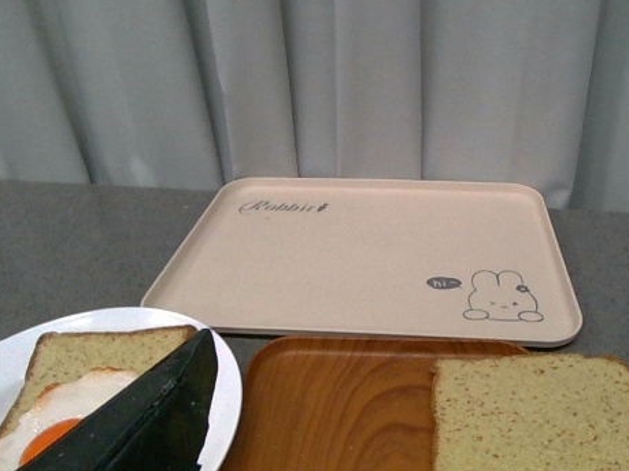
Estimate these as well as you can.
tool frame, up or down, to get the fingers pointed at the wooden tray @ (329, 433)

The gripper should go down.

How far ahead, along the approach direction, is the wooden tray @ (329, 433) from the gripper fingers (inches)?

6.7 inches forward.

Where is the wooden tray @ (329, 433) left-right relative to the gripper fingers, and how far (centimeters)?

About 4.6 centimeters left.

